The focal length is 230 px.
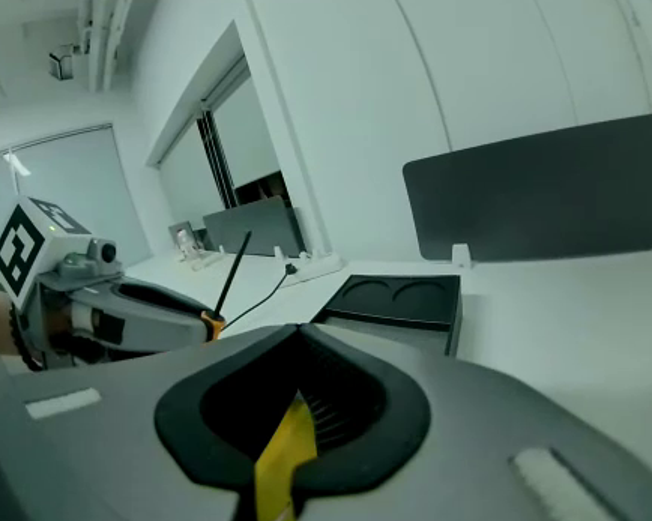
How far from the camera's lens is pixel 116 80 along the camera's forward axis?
144.6cm

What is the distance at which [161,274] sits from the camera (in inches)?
50.14

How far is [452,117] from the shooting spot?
1.428 feet

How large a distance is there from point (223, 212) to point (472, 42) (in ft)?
3.851

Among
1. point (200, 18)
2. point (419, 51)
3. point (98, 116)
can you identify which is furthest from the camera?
point (98, 116)

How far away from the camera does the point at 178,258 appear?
155.3 centimetres

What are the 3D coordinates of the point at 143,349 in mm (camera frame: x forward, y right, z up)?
(122, -116, -64)

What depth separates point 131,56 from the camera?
1.300 m

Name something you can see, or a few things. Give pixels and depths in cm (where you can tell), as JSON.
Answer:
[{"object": "card", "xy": [283, 458]}, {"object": "container", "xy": [394, 301], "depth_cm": 35.3}]

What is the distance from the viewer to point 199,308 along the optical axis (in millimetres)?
172

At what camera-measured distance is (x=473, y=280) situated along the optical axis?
1.444 feet

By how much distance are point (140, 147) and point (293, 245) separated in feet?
8.233

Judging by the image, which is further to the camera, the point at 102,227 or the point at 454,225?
the point at 102,227

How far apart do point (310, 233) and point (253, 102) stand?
78.6cm

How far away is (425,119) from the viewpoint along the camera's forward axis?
1.534ft

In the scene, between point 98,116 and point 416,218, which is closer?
point 416,218

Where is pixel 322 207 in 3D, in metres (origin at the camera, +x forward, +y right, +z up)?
(0.787, -0.011, 0.185)

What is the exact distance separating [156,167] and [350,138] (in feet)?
8.367
